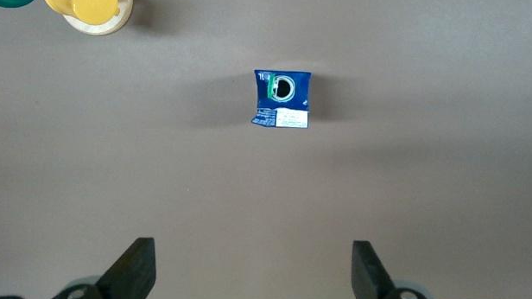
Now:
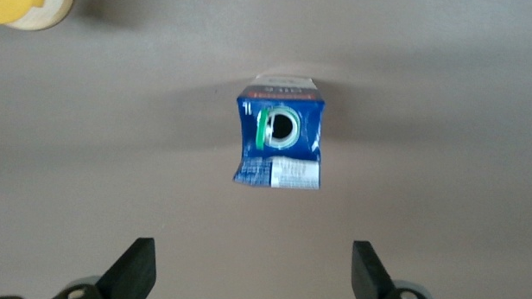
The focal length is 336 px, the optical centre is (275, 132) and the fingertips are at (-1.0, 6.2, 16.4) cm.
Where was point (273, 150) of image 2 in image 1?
[277, 103]
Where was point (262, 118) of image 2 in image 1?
[271, 82]
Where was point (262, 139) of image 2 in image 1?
[271, 95]
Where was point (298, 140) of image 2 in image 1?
[294, 97]
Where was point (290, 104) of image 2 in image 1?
[289, 74]
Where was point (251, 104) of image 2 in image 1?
[264, 73]
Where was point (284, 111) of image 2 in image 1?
[285, 78]
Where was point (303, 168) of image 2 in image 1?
[297, 115]
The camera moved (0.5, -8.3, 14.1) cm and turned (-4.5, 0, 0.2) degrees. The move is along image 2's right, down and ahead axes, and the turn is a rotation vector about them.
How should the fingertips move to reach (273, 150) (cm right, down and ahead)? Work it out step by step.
In image 1: (277, 103)
Lens distortion: small
Corrected for the turn = (277, 103) rotated by (4.5, 0, -0.2) degrees = (277, 76)
Parallax in y = 76 - 150 = -74 px
Pixels from centre = 76 - 132 = -56 px
Depth = (focal length * move down - pixels from centre * move ahead) / parallax = (336 * (-8.3) - (-56) * 14.1) / (-74) = (-2788.8 - (-789.6)) / (-74) = -1999.2 / (-74) = 27.0 cm
Right of the camera = (x - centre x) * depth / focal length = (273 - 275) * 27.0 / 336 = -0.2 cm
Down from the camera = (y - centre y) * depth / focal length = (150 - 132) * 27.0 / 336 = 1.4 cm
Offset = (right, down, depth) - fingertips = (-0.2, 1.4, 27.0) - (-1.0, 6.2, 16.4) = (0.8, -4.8, 10.6) cm
Between the fingers? no
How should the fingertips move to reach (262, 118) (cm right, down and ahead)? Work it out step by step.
In image 1: (271, 82)
Lens distortion: small
Corrected for the turn = (271, 82) rotated by (4.5, 0, -0.2) degrees = (271, 55)
Parallax in y = 55 - 118 = -63 px
Pixels from centre = 55 - 132 = -77 px
Depth = (focal length * move down - pixels from centre * move ahead) / parallax = (336 * (-8.3) - (-77) * 14.1) / (-63) = (-2788.8 - (-1085.7)) / (-63) = -1703.1 / (-63) = 27.0 cm
Right of the camera = (x - centre x) * depth / focal length = (262 - 275) * 27.0 / 336 = -1.0 cm
Down from the camera = (y - centre y) * depth / focal length = (118 - 132) * 27.0 / 336 = -1.1 cm
Offset = (right, down, depth) - fingertips = (-1.0, -1.1, 27.0) - (-1.0, 6.2, 16.4) = (0.0, -7.3, 10.6) cm
Between the fingers? no
